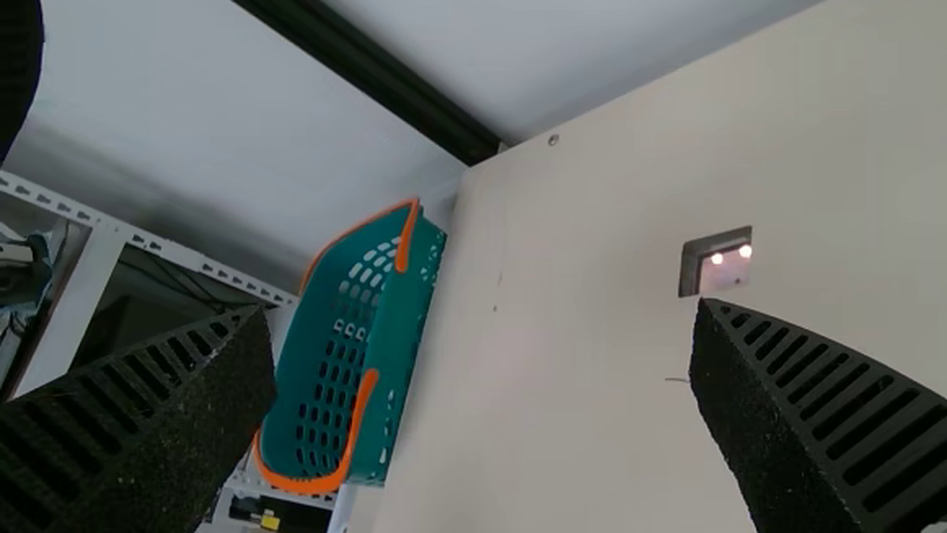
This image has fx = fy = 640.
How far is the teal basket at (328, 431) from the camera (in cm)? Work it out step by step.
Real span ≈ 38.6 cm
Edges: (311, 494), (382, 213)
Apparent span = √((382 − 311)² + (494 − 213)²) = 290 px
Distance = focal length × real span / apparent span = 640 × 38.6 / 290 = 85.2 cm
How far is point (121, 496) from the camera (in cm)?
7.4
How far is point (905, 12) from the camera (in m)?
0.46
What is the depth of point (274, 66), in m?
0.80
